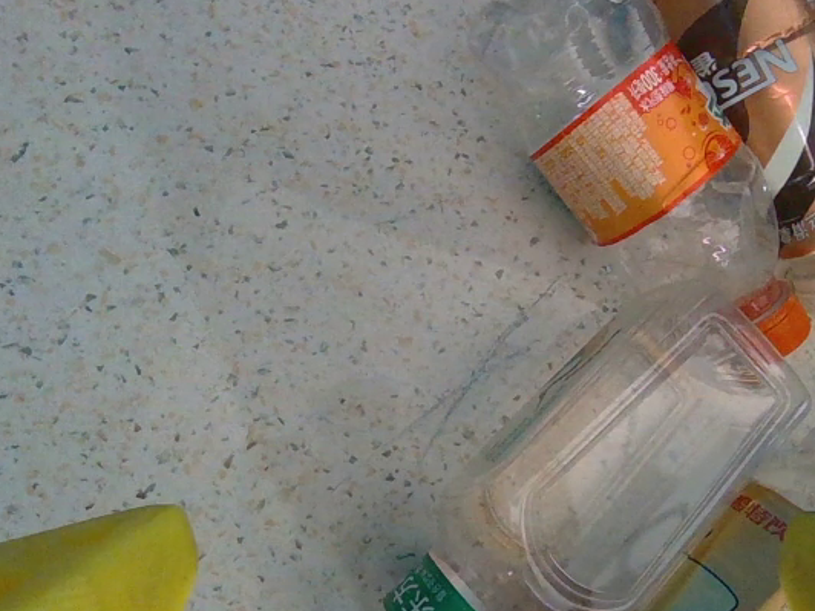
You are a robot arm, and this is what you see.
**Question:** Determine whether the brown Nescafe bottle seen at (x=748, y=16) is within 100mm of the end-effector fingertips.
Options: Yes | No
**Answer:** No

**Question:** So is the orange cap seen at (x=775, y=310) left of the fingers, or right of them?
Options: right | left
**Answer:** right

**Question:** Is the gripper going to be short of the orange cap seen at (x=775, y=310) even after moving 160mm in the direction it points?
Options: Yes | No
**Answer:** No

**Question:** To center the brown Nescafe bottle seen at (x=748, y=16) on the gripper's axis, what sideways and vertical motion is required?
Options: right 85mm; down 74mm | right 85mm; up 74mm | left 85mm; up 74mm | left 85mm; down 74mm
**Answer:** right 85mm; up 74mm

